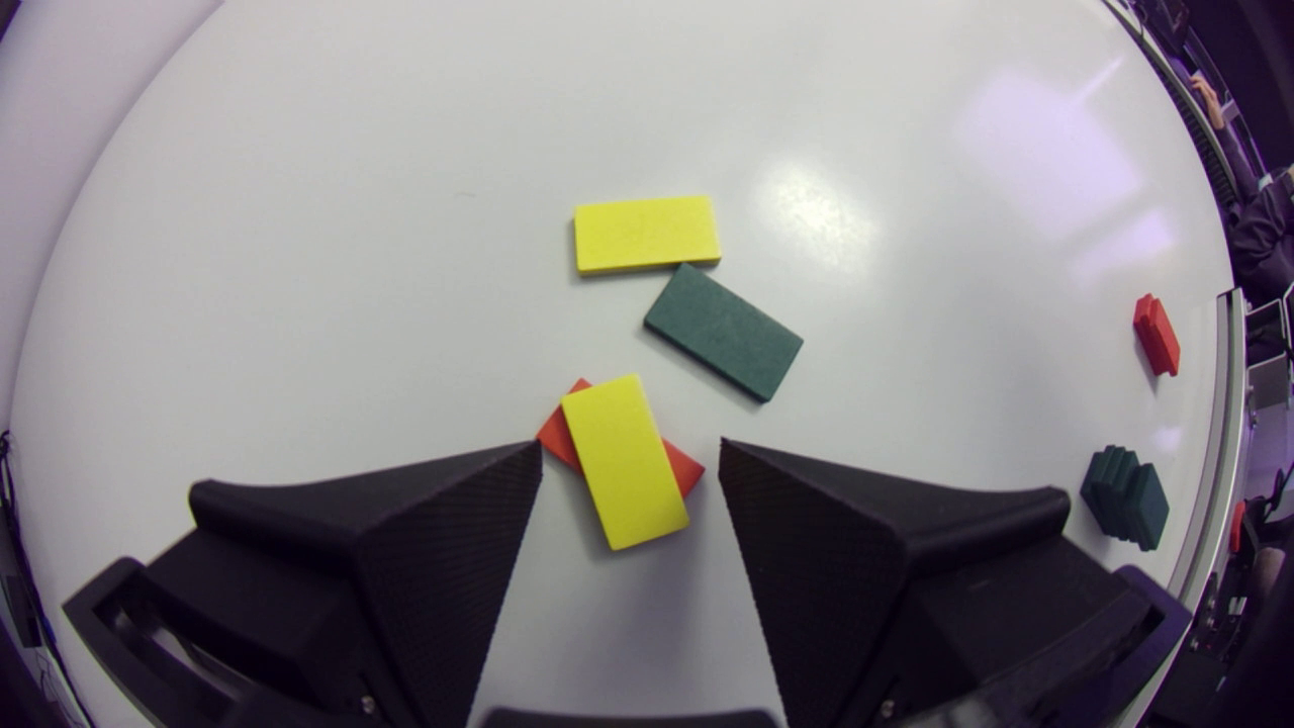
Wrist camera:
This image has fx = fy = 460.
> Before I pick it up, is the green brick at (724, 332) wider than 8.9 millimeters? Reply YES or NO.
YES
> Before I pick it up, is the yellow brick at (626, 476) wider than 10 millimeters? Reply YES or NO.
YES
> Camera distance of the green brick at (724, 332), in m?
about 0.125 meters
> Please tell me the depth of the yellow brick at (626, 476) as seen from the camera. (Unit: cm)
about 11.1 centimeters
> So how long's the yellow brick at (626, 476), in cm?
about 4.2 centimeters
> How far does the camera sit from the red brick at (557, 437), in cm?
about 11.9 centimeters
